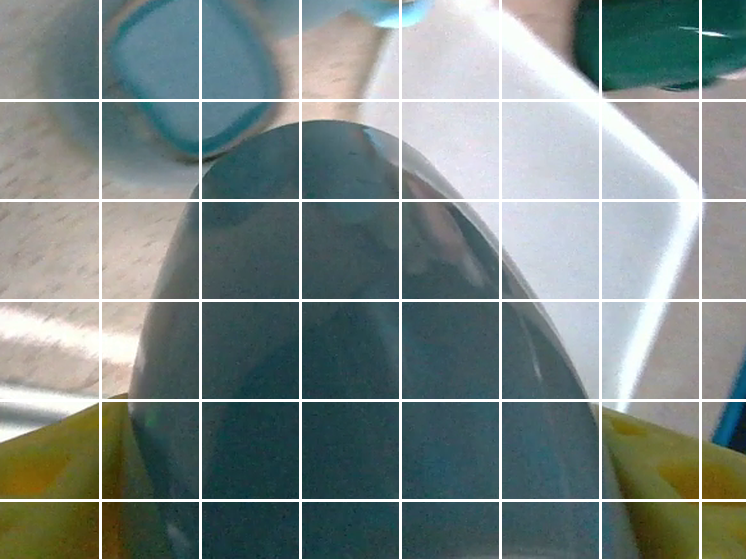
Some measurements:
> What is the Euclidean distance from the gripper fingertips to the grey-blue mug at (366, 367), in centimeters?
Roughly 3.9 cm
